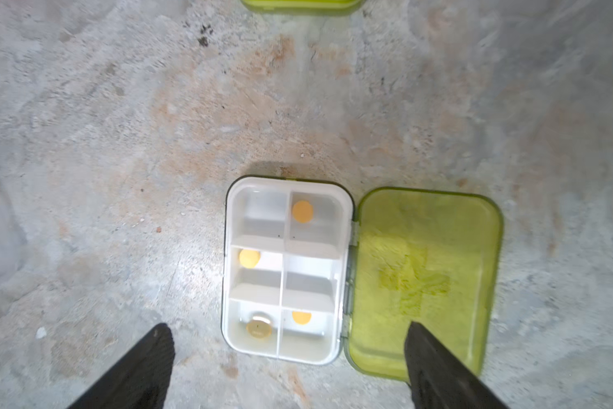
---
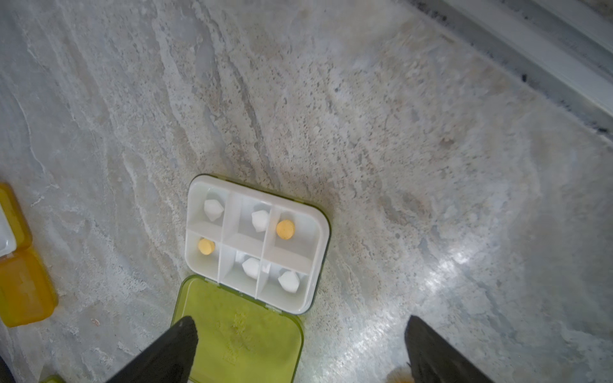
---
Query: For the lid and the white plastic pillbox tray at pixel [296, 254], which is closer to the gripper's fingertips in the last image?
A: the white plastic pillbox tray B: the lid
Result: A
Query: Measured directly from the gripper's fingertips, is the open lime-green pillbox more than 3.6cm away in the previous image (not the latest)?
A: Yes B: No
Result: A
